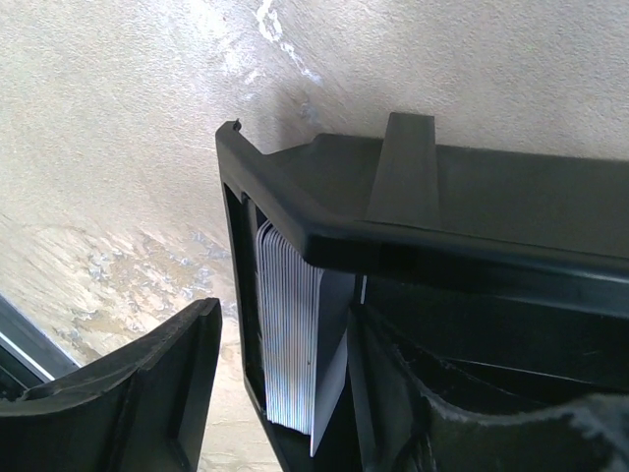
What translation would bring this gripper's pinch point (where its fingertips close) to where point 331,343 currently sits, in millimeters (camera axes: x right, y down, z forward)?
(17, 8, -14)

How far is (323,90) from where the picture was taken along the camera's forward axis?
0.142 m

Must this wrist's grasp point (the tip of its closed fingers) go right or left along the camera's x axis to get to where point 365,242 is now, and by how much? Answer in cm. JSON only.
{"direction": "right", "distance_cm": 2.2}

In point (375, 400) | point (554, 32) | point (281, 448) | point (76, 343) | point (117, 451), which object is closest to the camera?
point (117, 451)

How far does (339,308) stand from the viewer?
12.9 cm

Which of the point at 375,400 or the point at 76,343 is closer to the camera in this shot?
the point at 375,400

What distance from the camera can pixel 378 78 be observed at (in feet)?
0.447

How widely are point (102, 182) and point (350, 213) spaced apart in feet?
0.440

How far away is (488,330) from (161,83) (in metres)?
0.163

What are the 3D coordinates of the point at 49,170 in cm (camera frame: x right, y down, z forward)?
(-12.0, -2.9, 18.6)

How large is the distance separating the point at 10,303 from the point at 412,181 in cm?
25.9

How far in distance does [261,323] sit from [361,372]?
0.115 feet

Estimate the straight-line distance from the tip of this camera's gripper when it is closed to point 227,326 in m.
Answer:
0.081

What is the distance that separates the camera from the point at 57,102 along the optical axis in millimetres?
166

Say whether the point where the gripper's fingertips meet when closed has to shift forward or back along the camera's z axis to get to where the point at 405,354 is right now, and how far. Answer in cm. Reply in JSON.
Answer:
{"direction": "back", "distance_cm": 5.5}

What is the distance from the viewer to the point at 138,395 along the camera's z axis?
0.072 m

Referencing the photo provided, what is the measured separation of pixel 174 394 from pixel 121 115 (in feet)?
0.387

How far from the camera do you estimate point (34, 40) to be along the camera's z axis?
0.154 metres

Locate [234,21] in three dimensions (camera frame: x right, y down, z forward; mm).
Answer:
(-26, -69, 136)

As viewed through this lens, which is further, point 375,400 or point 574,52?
point 574,52

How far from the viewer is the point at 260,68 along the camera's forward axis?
14.2 centimetres

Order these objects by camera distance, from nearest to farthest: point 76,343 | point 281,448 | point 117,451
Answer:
point 117,451, point 281,448, point 76,343

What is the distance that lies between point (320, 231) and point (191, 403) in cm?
5.6

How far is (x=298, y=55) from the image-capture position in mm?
138

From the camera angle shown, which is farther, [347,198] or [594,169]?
[594,169]

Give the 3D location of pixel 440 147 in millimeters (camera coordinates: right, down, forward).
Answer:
(42, -30, 143)

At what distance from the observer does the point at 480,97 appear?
0.134 metres
